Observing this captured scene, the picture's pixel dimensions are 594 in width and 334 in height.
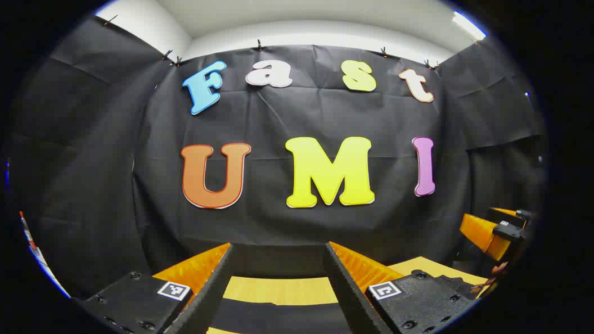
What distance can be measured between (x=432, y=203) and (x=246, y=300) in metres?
0.881

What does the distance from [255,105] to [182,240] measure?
0.748 meters

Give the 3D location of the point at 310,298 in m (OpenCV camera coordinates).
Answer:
(0.054, 0.474, 0.426)

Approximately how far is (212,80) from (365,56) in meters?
0.862

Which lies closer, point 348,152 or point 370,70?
point 348,152

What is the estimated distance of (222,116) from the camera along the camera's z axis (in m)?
0.741

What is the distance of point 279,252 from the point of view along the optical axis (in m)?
0.585

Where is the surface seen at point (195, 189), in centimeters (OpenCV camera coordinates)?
(-41.4, 10.4, 64.6)

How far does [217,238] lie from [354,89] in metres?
0.945

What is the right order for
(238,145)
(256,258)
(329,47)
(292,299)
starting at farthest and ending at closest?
1. (329,47)
2. (238,145)
3. (256,258)
4. (292,299)

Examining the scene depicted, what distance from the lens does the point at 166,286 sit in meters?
0.055

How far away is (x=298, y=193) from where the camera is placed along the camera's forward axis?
0.643 m

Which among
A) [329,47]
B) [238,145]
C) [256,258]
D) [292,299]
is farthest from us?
[329,47]

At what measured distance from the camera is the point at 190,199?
0.635m

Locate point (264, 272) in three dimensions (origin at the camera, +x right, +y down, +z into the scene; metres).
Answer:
(-0.118, 0.464, 0.573)

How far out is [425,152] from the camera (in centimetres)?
66.2

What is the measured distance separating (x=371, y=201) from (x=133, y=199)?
1069 mm

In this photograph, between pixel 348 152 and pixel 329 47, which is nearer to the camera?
pixel 348 152

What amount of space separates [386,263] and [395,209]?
285mm

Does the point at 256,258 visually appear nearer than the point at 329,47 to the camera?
Yes

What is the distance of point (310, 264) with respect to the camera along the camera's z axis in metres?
0.589

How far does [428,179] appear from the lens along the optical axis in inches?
25.43

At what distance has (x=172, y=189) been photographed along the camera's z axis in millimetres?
636
